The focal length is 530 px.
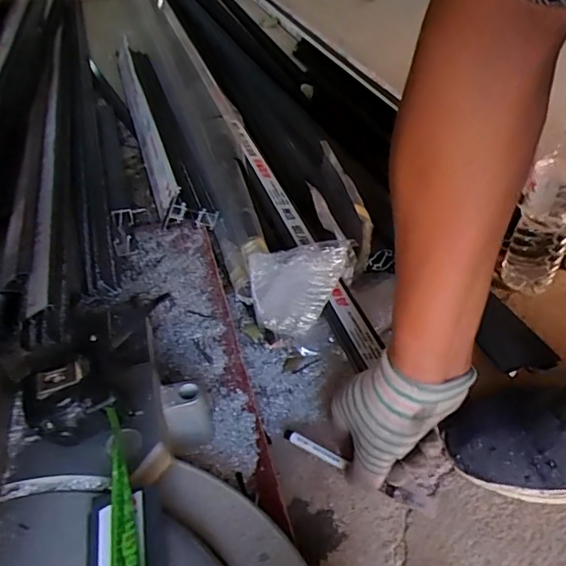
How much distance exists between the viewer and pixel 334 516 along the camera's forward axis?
0.45m

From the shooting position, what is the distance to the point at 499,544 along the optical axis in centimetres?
43.5

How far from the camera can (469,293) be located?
0.36m

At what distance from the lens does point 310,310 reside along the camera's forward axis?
543 millimetres

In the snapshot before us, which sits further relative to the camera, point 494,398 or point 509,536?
point 494,398

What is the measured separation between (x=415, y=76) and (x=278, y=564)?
1.042ft

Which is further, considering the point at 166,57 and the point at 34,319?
the point at 166,57

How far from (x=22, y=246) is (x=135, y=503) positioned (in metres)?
0.40

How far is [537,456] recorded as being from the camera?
0.45 m

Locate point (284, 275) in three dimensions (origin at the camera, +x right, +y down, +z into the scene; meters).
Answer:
(0.002, -0.009, 0.583)

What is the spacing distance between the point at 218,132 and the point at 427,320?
541mm

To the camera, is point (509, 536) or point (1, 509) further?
point (509, 536)

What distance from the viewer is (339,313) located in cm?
55.9

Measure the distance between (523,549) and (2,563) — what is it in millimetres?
386

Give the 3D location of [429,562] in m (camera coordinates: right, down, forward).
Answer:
(0.117, 0.224, 0.424)

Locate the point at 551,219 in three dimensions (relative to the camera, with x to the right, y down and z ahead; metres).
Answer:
(0.307, -0.073, 0.604)

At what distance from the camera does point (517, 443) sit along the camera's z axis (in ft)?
1.50

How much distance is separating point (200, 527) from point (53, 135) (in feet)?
2.46

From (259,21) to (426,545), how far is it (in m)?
1.68

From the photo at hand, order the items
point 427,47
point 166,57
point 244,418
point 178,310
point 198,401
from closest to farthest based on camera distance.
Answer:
point 427,47
point 198,401
point 244,418
point 178,310
point 166,57

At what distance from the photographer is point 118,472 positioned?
341mm

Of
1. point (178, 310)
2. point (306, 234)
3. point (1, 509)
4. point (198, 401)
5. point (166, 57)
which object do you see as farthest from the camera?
point (166, 57)

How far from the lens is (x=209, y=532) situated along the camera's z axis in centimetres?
35.2
